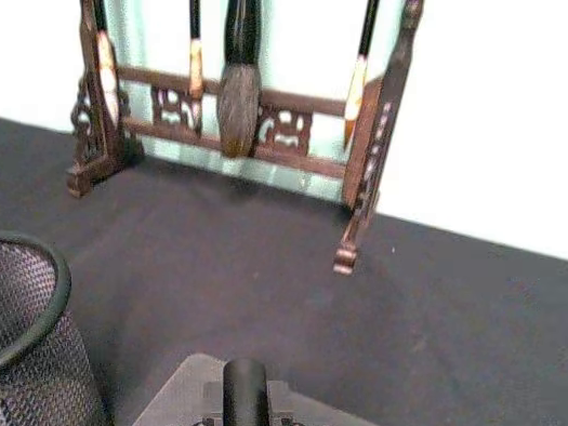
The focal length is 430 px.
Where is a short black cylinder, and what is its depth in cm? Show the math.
Location: (243, 411)
Opposite edges: (223, 420), (268, 420)
Size in pixels = 268 − 223 = 45 px
True size ≈ 1.5 cm
Depth = focal length × true size ÷ size in pixels = 430 × 1.5 ÷ 45 = 14.3 cm
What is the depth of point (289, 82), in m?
0.353
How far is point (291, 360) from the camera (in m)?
0.242
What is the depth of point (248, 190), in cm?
40.2
